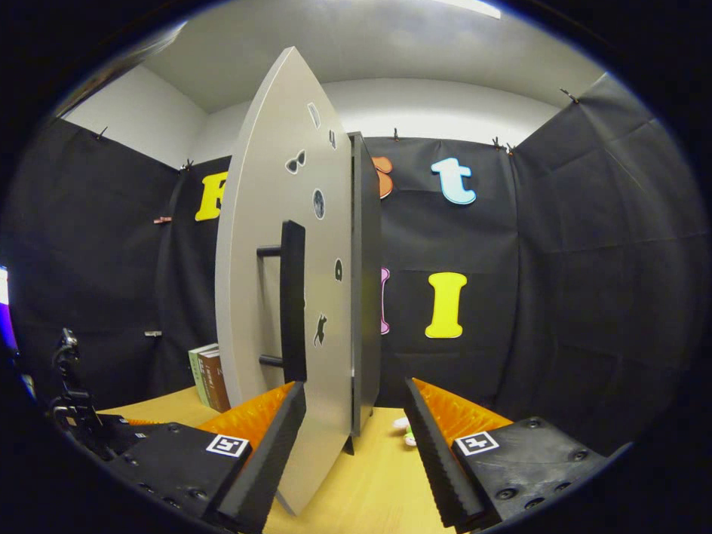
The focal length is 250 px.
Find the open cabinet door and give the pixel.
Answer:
[276, 298]

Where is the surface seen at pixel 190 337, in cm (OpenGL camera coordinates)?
(-76.0, -36.2, -88.9)

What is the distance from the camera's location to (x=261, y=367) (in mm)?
142

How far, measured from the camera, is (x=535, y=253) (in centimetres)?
62.6

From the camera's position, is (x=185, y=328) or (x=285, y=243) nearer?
(x=285, y=243)

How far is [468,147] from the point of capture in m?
0.757

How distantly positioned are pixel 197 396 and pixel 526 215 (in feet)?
4.331

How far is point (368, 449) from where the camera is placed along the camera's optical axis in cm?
39.2

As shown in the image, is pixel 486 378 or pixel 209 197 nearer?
pixel 486 378

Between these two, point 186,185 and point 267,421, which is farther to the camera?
point 186,185

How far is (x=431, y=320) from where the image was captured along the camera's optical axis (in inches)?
29.57

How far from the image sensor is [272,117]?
15.7 centimetres

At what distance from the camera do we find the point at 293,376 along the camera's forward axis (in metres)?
0.137

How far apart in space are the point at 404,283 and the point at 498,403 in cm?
64.1

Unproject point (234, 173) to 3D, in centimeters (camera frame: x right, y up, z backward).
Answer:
(-7.7, 6.8, -13.1)

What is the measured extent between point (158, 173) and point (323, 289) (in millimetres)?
1297

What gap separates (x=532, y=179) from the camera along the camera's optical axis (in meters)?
0.612

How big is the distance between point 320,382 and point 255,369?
13.4cm
